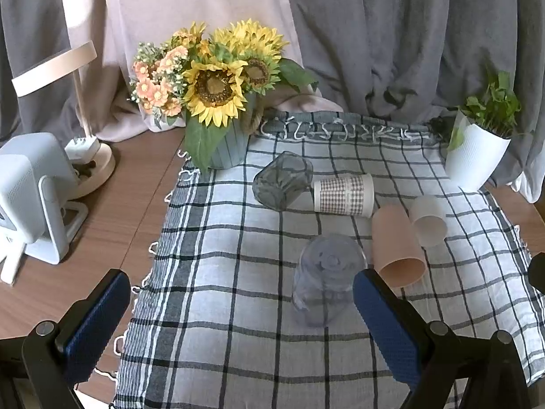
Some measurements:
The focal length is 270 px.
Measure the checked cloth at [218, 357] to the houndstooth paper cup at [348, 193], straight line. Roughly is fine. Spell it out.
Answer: Two hundred ninety-one millimetres.
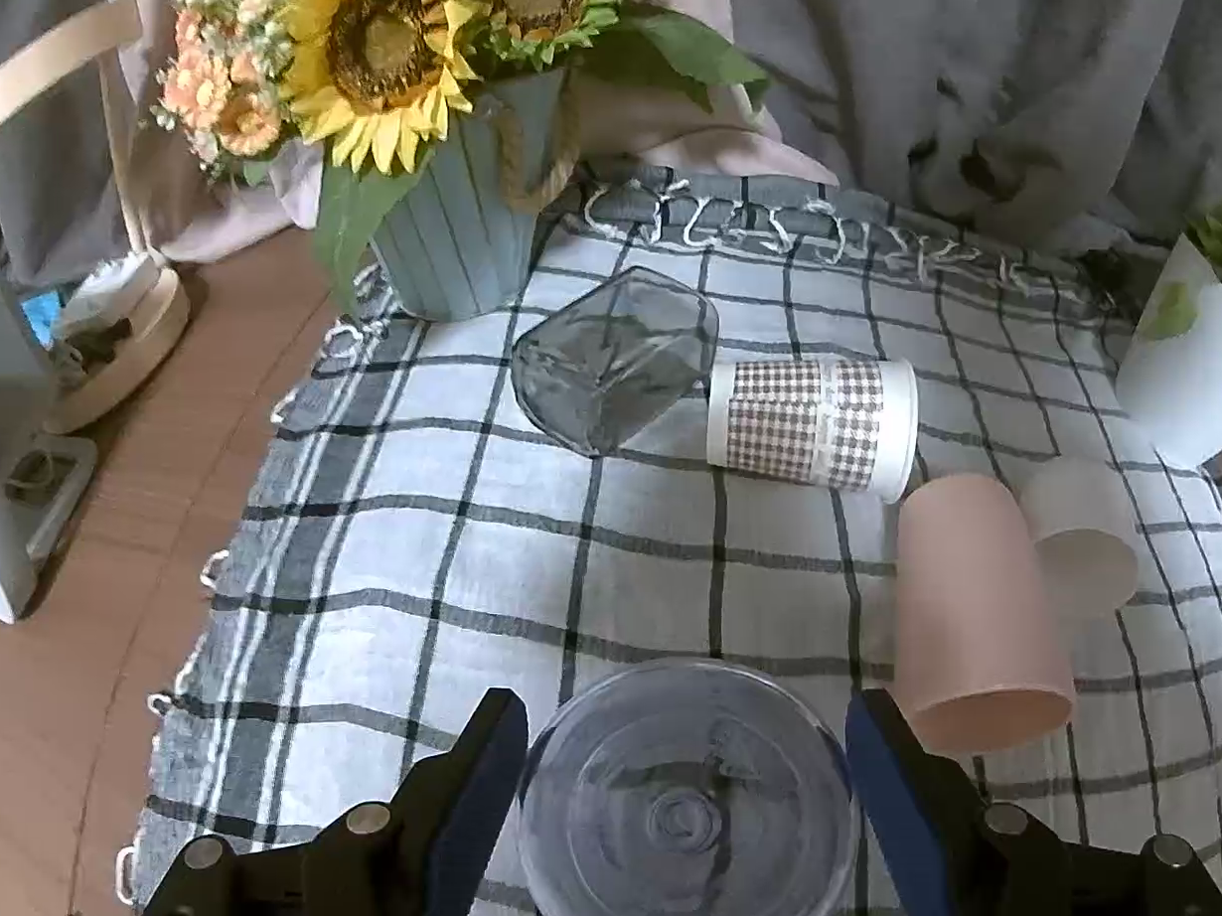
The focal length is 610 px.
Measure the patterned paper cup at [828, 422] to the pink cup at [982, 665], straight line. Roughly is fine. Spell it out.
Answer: One hundred twenty-five millimetres.
